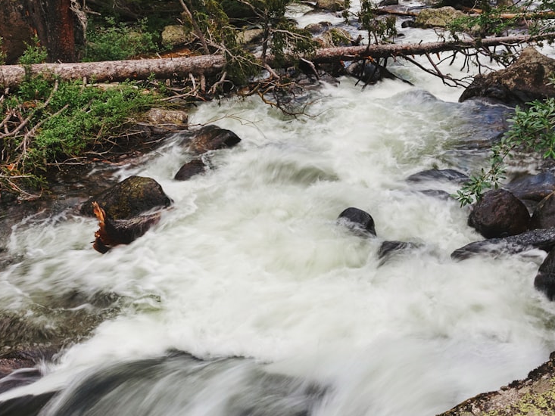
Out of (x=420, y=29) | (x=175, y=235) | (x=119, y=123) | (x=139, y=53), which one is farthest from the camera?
(x=420, y=29)

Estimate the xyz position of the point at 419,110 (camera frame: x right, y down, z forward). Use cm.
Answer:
(319, -219, 922)

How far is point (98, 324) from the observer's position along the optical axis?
4.02 m

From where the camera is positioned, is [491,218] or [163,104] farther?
[163,104]

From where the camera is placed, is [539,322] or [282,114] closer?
[539,322]

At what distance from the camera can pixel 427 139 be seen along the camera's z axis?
311 inches

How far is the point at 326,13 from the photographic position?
17.7 meters

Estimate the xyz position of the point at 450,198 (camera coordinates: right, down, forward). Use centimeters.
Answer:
(243, -13, 572)

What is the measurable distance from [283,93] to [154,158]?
12.9 ft

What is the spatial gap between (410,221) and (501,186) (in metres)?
1.73

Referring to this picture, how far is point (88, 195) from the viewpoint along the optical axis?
6.16 metres

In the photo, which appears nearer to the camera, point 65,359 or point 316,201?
point 65,359

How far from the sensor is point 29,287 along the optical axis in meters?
4.54

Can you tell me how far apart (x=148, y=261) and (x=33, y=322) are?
4.46ft

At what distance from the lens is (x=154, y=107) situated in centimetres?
823

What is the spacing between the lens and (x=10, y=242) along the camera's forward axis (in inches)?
207

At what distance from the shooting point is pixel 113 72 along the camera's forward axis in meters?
8.05

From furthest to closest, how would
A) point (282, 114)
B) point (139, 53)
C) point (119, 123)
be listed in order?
point (139, 53) → point (282, 114) → point (119, 123)

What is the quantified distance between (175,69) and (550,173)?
23.4 feet

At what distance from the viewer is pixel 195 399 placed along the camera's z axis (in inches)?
133

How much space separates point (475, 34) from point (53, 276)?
12500 mm

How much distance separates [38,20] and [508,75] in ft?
32.6

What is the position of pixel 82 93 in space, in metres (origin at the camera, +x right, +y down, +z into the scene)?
(-3.41, -2.00, 7.22)
